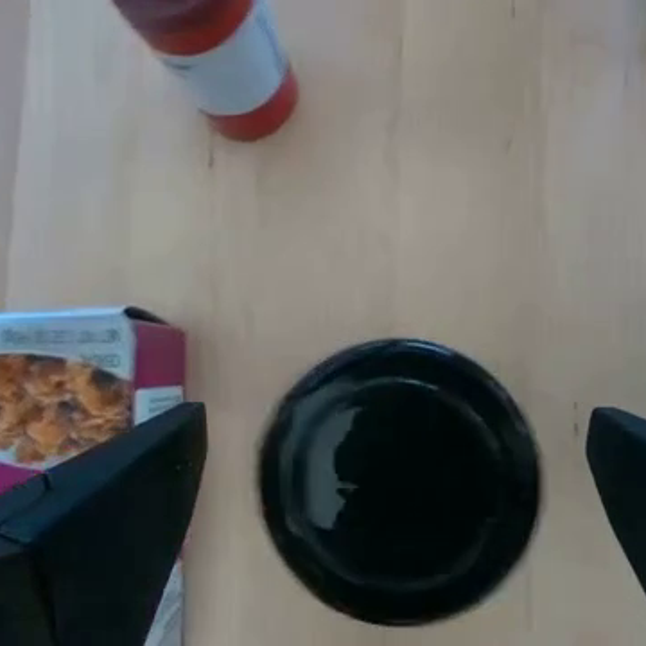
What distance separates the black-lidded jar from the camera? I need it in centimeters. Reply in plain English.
The camera is 8.8 cm from the black-lidded jar.
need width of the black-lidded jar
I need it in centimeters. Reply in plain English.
Something like 4.3 cm.
